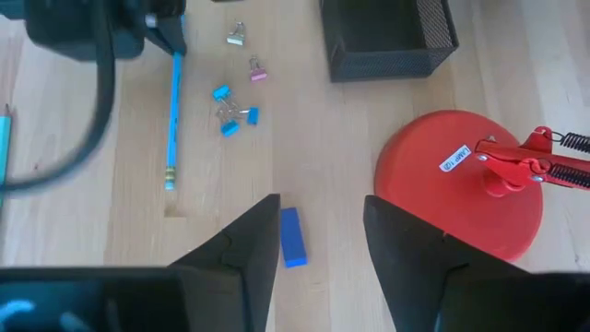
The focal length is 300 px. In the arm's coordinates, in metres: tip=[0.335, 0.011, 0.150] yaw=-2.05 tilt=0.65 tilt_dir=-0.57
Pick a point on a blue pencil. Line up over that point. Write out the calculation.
Blue pencil: pixel (171, 130)
Spot straight below the gripper: (293, 237)
Error right in the image ≈ -0.114 m
Error up in the image ≈ 0.094 m
Image right, in the arm's axes = (cos(yaw), sin(yaw)) = (cos(-2.05), sin(-2.05)) = (-0.461, -0.887)
Image up, in the arm's axes = (-sin(yaw), cos(yaw)) = (0.887, -0.461)
Move = error right × image right + error up × image up = -0.114 × (-0.461, -0.887) + 0.094 × (0.887, -0.461) = (0.136, 0.058) m
New position = tip + move = (0.335, 0.011) + (0.136, 0.058) = (0.471, 0.069) m
Length of the move = √(0.136² + 0.058²) = 0.148 m
Lined up before the move (within 0.02 m)? 0.148 ≥ 0.02, so no
